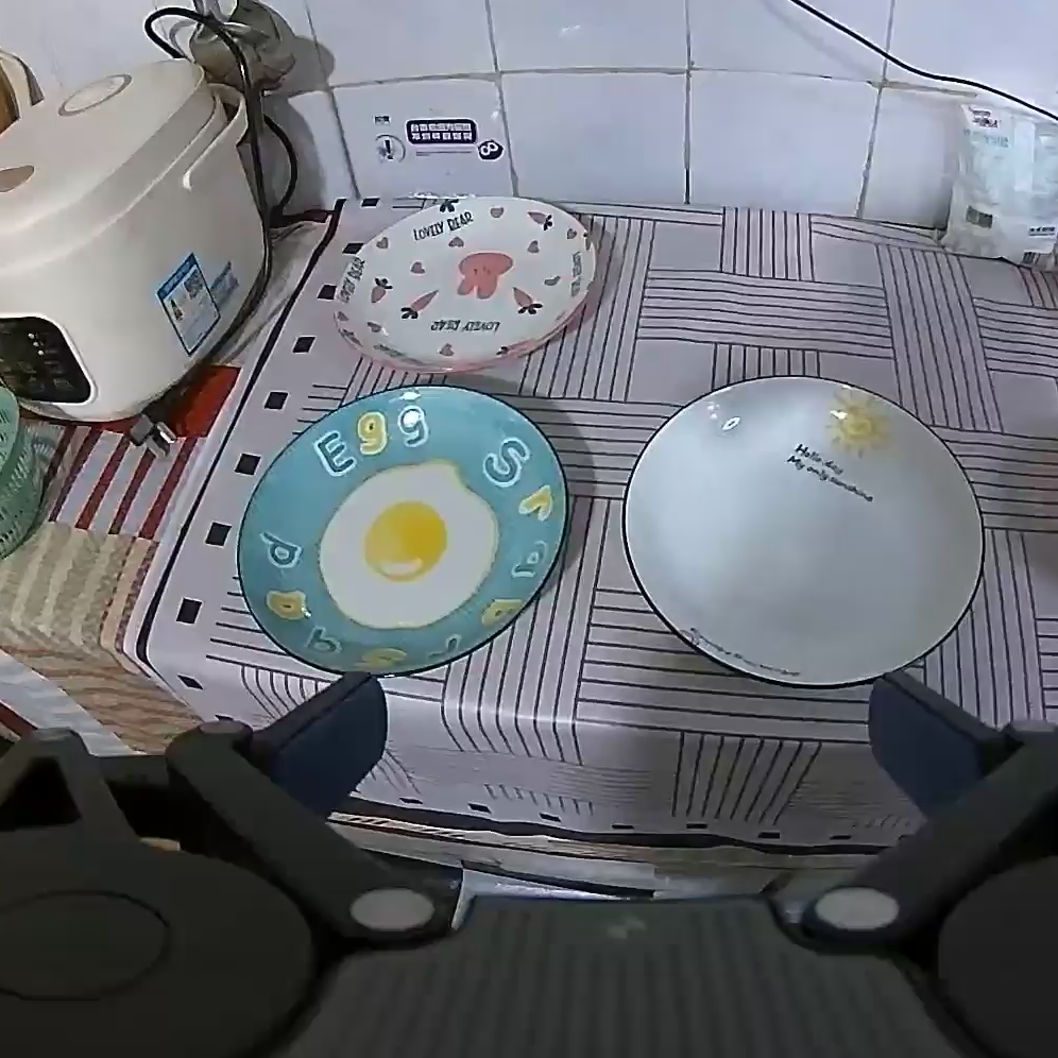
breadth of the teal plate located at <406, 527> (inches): 8
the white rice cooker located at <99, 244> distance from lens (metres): 0.42
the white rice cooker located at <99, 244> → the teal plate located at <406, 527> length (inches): 11
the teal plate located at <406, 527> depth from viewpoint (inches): 19
